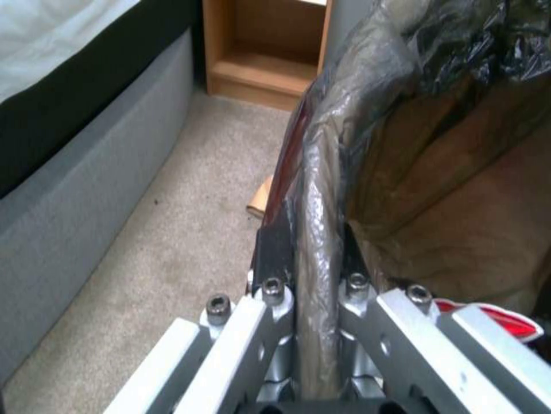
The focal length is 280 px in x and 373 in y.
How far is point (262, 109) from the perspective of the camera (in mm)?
1034

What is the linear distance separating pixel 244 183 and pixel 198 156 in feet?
0.541

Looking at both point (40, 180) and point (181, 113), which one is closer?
point (40, 180)

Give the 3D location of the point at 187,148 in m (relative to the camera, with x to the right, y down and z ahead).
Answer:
(-0.263, -0.140, 0.857)

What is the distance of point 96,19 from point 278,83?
66.4cm

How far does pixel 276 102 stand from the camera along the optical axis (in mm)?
1041

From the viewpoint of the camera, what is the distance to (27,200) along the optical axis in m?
0.416

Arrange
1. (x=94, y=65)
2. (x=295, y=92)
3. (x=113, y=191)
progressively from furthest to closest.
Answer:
(x=295, y=92) → (x=113, y=191) → (x=94, y=65)

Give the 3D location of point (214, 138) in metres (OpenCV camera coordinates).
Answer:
(-0.191, -0.169, 0.901)

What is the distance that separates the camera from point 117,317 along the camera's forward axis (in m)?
0.529

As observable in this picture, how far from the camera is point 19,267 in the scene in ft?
1.365

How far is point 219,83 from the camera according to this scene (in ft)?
3.432

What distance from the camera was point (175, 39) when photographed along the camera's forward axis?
803 millimetres

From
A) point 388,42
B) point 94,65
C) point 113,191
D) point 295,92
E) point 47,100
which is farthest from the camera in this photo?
point 295,92

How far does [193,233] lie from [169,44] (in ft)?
1.332

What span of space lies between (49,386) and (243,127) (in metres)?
0.703

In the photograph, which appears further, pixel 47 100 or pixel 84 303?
pixel 84 303

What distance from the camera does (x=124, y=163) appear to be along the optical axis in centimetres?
61.1

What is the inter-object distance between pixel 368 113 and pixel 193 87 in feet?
3.453

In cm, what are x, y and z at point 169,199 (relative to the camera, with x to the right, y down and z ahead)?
(-27.1, -2.0, 72.4)

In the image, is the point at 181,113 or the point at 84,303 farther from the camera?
the point at 181,113

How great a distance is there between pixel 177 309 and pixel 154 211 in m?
0.227

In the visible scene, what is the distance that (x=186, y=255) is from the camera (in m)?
0.631
